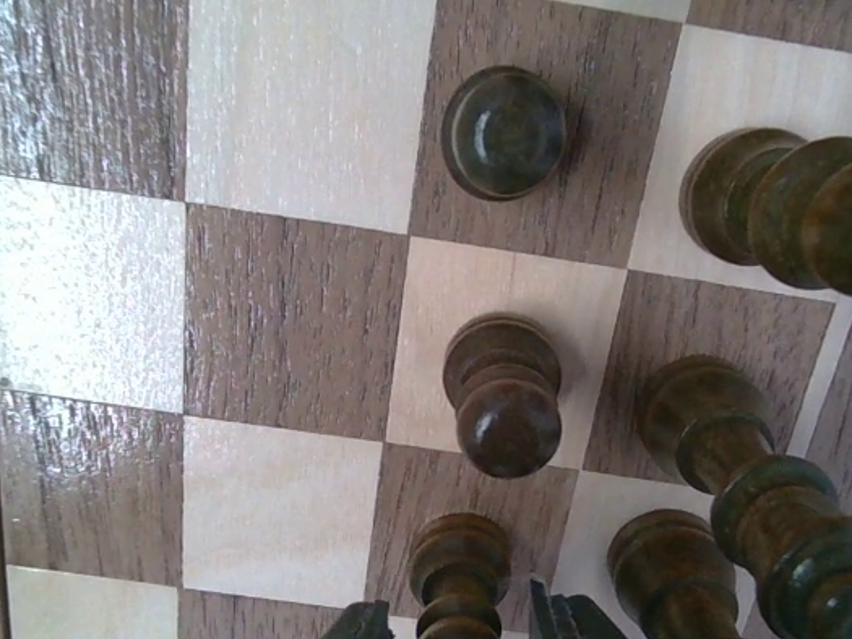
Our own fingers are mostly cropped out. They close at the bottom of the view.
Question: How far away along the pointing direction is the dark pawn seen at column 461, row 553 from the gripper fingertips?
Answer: 0.9 centimeters.

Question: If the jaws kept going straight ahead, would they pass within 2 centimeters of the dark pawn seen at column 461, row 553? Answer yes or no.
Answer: Yes.

